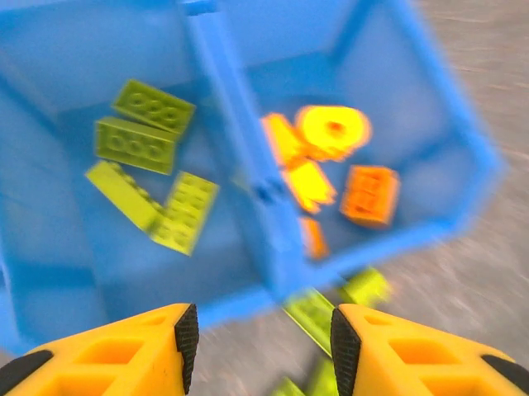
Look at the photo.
Sweeping the gripper from the image's left edge toward its right edge, which object does it meet first, the olive-green lego seen at (136, 144) or the orange brick seen at (372, 190)?
A) the orange brick
B) the olive-green lego
=> B) the olive-green lego
If a banner gradually covered the image from the bottom up, which of the green lego seen at (142, 102) or the orange brick seen at (372, 190) would be hidden first?
A) the orange brick
B) the green lego
=> A) the orange brick
Assuming x increases rightward, does the olive-green lego seen at (136, 144) have a larger x-coordinate than the image's centre pixel?
A) no
B) yes
=> A) no
Starting above the green lego seen at (142, 102), does the gripper need to move right in the image to reach the orange brick seen at (372, 190)?
A) no
B) yes
=> B) yes
